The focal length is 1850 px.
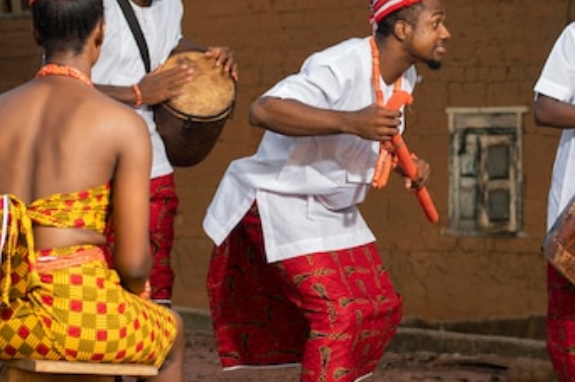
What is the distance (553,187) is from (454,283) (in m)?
8.56

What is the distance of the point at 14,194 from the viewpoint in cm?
564

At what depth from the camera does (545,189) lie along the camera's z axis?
15673 millimetres

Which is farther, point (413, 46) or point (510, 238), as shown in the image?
point (510, 238)

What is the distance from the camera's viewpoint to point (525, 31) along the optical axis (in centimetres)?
1579

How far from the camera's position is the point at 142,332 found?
18.5ft

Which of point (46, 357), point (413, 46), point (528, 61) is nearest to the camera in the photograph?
point (46, 357)

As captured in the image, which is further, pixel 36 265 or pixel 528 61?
pixel 528 61

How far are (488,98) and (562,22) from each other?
982 millimetres

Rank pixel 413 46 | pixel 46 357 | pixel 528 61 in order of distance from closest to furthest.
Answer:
pixel 46 357, pixel 413 46, pixel 528 61

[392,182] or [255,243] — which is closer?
[255,243]

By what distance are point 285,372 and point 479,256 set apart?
4867 millimetres

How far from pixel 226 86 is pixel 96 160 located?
233 cm

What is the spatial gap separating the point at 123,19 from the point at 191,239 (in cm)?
1036

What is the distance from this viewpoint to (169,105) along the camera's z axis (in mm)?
7765

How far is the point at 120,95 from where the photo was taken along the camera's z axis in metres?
7.63

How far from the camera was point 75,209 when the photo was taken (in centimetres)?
561

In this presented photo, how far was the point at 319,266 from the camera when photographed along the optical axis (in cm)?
701

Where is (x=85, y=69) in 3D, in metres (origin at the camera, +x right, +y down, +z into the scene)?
(-0.63, -0.38, 5.78)

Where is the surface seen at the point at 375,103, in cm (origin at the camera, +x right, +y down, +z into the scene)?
(33, -33, 699)

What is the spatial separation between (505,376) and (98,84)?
15.0ft

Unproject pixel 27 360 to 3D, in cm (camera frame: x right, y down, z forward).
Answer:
(-76, 50, 545)

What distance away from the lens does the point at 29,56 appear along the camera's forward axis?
1945 centimetres
